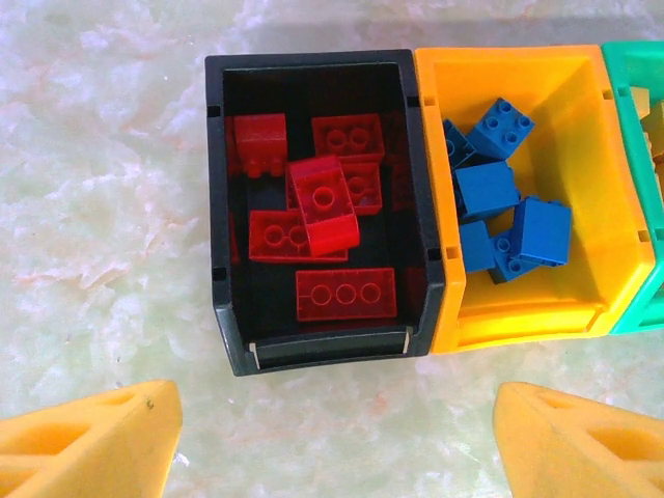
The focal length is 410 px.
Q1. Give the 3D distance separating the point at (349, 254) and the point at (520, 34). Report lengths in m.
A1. 0.241 m.

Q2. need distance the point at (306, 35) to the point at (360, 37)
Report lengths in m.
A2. 0.043 m.

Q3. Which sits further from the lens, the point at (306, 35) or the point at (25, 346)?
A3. The point at (306, 35).

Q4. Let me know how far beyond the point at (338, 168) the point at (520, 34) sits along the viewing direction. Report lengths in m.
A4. 0.088 m.

